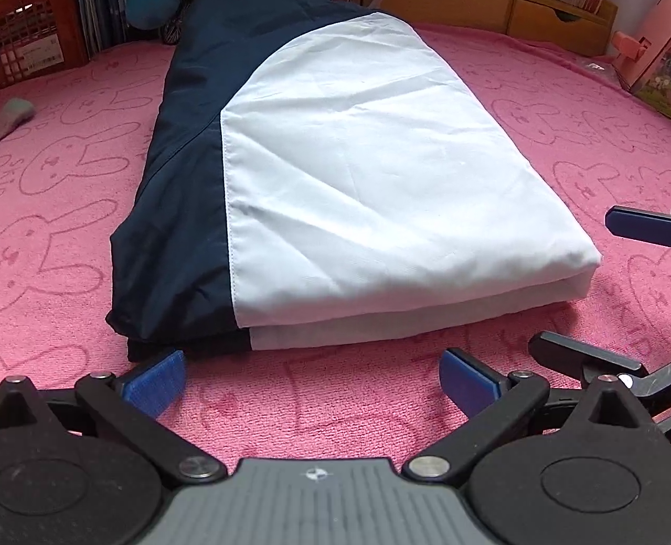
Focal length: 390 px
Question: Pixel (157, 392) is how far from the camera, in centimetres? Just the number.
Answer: 10.9

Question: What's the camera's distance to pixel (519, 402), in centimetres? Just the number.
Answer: 8.3

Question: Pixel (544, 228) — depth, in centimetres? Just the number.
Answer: 15.8

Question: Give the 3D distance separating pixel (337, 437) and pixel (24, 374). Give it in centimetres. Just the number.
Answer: 15.0

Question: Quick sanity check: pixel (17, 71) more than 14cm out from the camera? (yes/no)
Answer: Yes

